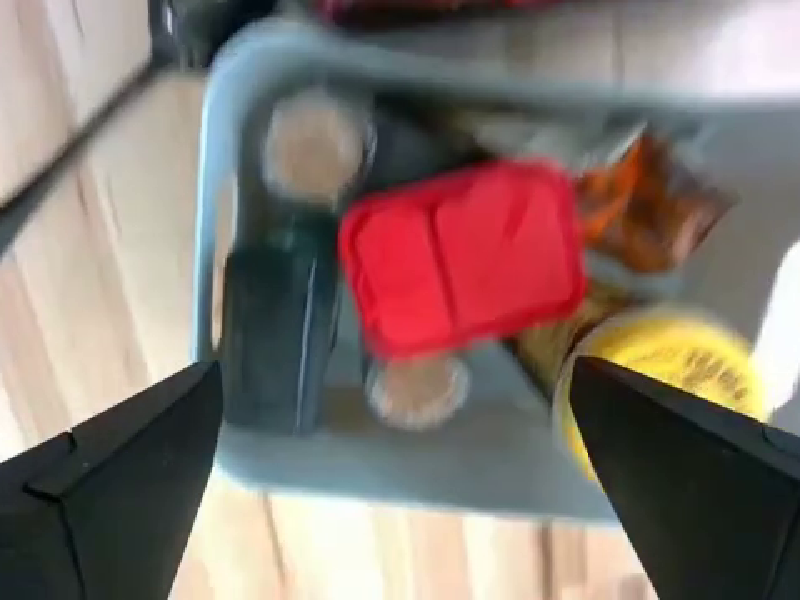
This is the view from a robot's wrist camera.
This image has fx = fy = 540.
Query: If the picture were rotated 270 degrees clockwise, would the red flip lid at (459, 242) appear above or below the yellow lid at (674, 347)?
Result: below
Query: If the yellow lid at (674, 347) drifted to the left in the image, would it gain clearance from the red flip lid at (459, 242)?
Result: no
